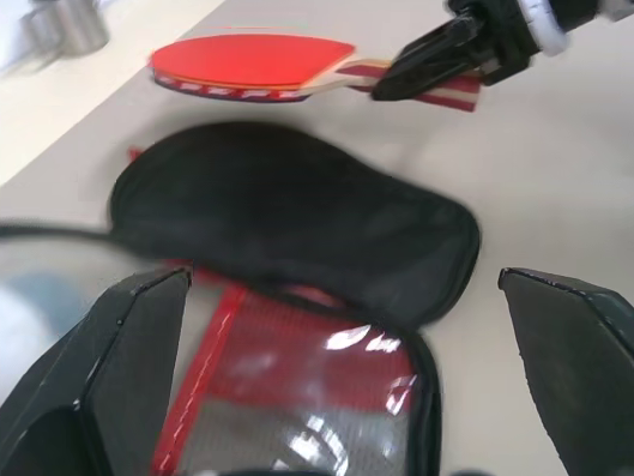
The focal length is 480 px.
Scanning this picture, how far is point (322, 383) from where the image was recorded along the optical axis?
235mm

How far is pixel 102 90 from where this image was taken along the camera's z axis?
1.691ft

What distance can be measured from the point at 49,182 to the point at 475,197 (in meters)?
0.34

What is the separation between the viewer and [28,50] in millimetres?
622

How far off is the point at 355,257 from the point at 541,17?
0.547ft

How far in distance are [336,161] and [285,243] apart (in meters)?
0.09

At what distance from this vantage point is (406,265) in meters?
0.29

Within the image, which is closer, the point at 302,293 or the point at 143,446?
the point at 143,446

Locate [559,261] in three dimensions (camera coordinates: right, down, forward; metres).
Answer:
(0.150, 0.015, 0.293)

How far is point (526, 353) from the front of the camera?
0.311 feet

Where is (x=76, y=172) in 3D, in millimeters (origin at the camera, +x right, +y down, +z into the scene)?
(-208, -57, 404)

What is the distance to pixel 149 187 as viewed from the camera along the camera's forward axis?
369mm

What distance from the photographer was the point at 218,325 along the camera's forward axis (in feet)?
0.79

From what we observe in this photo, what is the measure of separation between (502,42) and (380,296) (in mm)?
160

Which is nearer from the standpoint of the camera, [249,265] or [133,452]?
[133,452]

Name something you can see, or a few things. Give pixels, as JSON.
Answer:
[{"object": "paddle", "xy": [255, 67]}]

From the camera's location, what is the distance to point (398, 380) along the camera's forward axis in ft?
0.78

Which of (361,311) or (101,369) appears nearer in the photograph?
(101,369)
